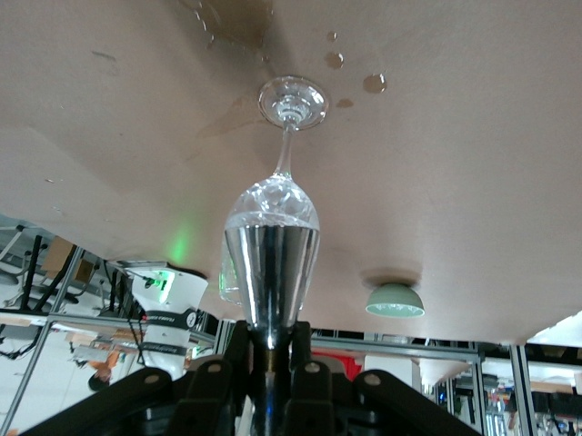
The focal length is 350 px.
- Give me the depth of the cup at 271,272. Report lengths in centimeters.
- Around 14.4 cm.
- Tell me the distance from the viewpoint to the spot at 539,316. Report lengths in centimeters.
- Around 93.7 cm.
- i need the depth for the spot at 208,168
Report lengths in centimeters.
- Around 47.0 cm.
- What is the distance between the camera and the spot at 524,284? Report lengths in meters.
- Around 0.733 m.
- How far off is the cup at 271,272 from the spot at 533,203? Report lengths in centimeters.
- Around 44.3 cm.
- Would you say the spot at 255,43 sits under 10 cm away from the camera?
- No.
